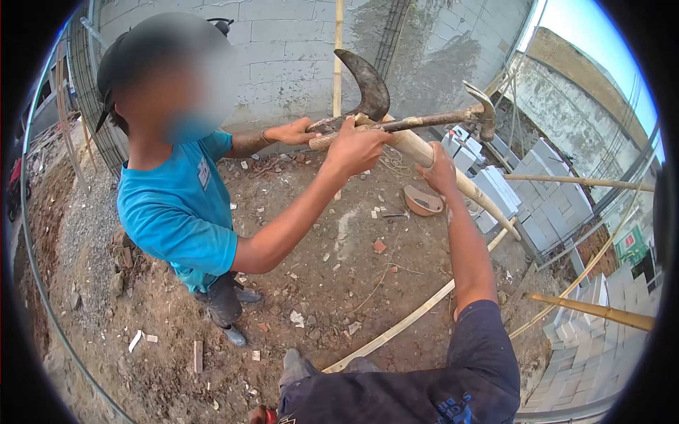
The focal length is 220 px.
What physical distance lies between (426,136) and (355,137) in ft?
9.588

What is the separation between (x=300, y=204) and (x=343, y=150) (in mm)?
110

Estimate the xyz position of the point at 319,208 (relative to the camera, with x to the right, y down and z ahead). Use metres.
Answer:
(-0.030, -0.013, 0.355)

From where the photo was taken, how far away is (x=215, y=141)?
1.704ft

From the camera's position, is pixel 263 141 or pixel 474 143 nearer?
pixel 263 141

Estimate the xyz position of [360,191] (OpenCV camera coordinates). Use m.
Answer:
(0.200, -0.230, 1.980)

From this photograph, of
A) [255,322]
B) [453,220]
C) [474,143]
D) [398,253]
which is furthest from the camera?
[474,143]

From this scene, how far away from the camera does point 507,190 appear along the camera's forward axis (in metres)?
1.929

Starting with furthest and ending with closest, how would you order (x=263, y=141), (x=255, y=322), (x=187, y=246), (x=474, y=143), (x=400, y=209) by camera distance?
(x=474, y=143), (x=400, y=209), (x=255, y=322), (x=263, y=141), (x=187, y=246)

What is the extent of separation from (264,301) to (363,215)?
1.049m

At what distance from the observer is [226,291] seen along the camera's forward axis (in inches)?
28.10

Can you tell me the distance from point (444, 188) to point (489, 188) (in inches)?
82.82

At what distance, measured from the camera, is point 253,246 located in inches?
13.84

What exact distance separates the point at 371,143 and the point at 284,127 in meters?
0.260

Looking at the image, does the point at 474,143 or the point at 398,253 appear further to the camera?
the point at 474,143

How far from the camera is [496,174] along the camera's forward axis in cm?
203.5

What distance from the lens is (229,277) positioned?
28.01 inches

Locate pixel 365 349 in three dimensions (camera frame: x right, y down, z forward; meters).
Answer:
(0.172, 0.857, 1.194)

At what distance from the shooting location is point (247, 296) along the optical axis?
1230 mm

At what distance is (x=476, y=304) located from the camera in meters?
0.286

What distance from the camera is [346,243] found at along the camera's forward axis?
66.14 inches

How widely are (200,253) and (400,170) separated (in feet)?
7.447

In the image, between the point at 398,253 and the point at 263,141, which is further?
the point at 398,253
